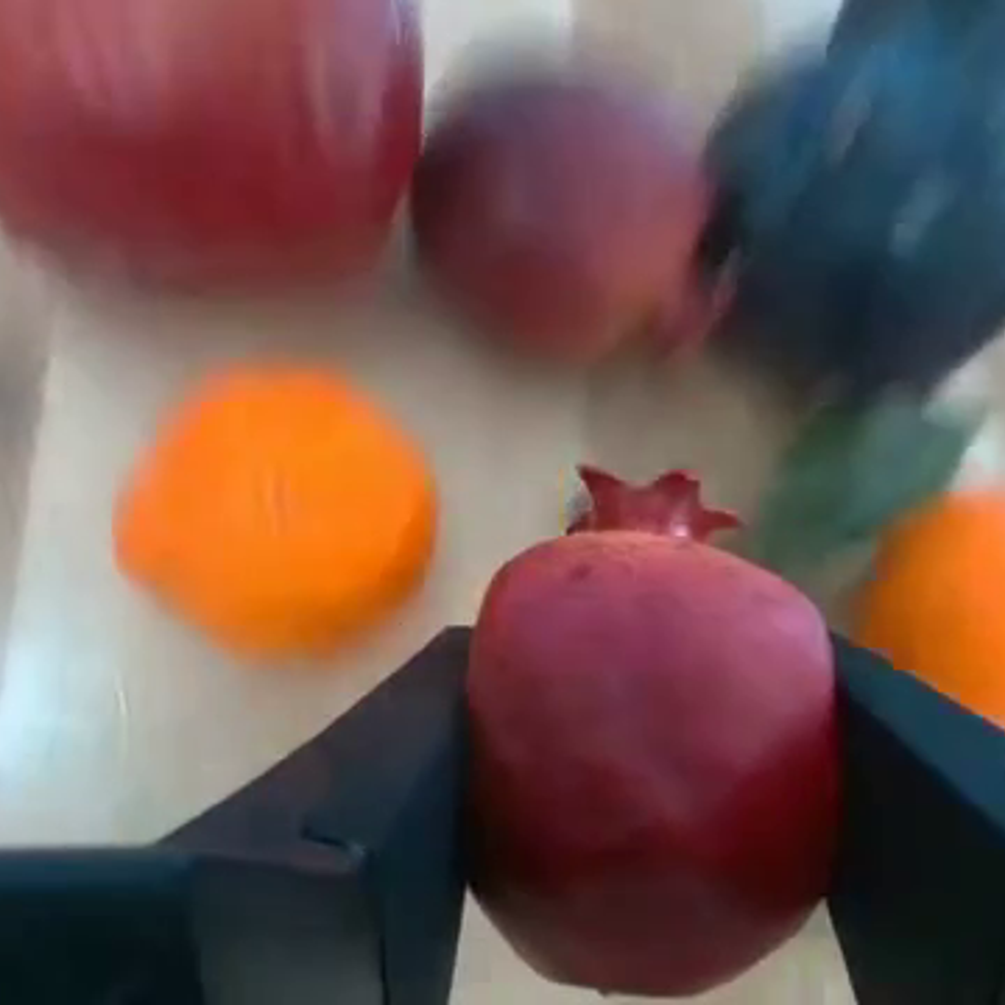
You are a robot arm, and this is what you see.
the red round fruit at <562, 196> real width	4.9cm
width across the small orange fruit at <274, 517>	4.1cm
the small orange fruit at <274, 517> distance from lens	12.3cm
line length the pomegranate at <196, 127> to the red round fruit at <562, 196>	5.4cm
